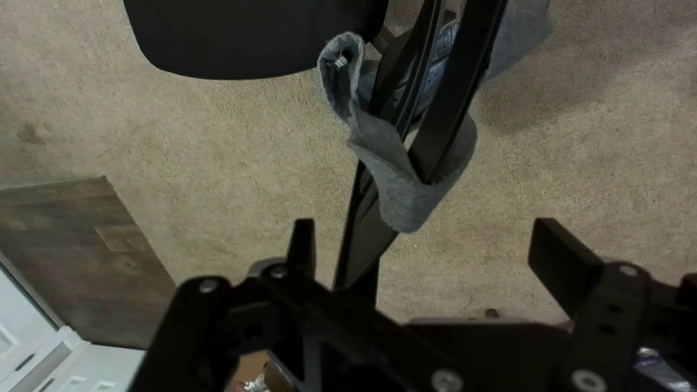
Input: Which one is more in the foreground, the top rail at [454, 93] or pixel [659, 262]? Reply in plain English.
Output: The top rail at [454, 93] is closer to the camera.
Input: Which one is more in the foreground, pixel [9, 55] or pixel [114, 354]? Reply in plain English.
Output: Pixel [9, 55] is closer to the camera.
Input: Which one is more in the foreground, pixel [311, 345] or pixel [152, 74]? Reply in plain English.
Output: Pixel [311, 345] is closer to the camera.
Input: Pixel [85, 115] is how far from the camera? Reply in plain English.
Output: The depth is 152 centimeters.
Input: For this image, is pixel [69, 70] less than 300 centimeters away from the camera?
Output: Yep.
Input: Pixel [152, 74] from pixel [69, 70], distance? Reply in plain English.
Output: It comes to 36 centimeters.
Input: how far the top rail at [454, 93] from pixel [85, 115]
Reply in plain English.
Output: My estimate is 173 centimeters.
